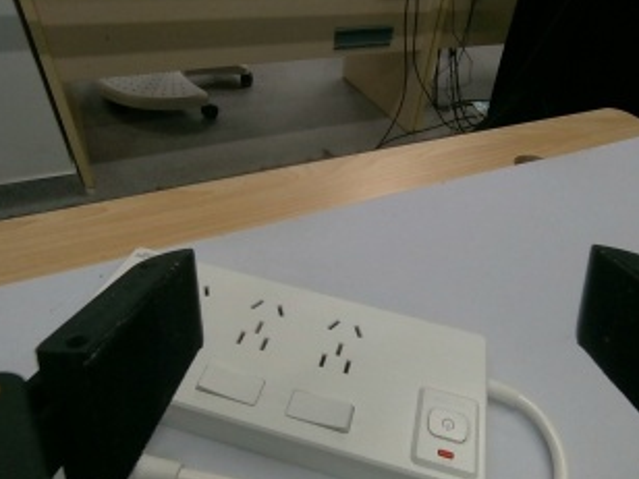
How far is pixel (23, 146) from me, looking through this camera (millimeters)? Digits only.
Answer:
1229
For pixel (152, 92) and pixel (204, 401), how much farther from the camera is the first (millimeters)? Digits only.
Answer:
1435
What depth does the camera see pixel (148, 384) at (millimeters)? Digits only.
Answer:
79
For this image, determine the depth of pixel (332, 332). (Unit: millimeters) Digits only.
Answer:
241
